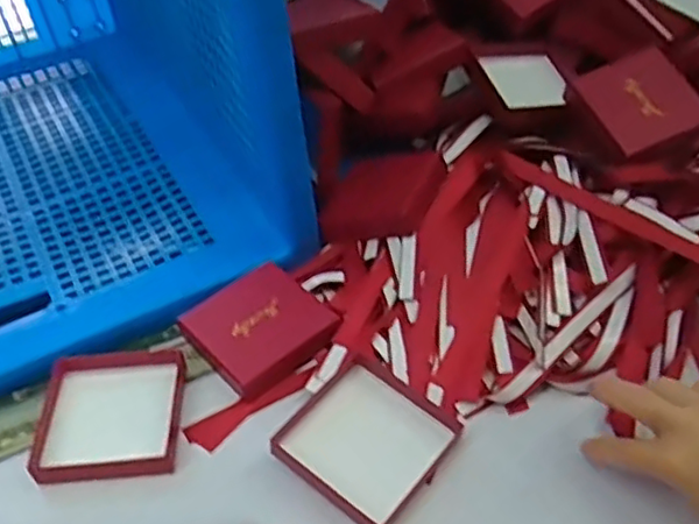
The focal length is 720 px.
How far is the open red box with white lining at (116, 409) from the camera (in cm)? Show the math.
Endpoints: (39, 416), (181, 416)
Real size ~ 9.8 cm
Size in pixels = 181 - 39 = 142 px
Distance from the camera = focal length * real size / size in pixels = 720 * 9.8 / 142 = 49.7 cm
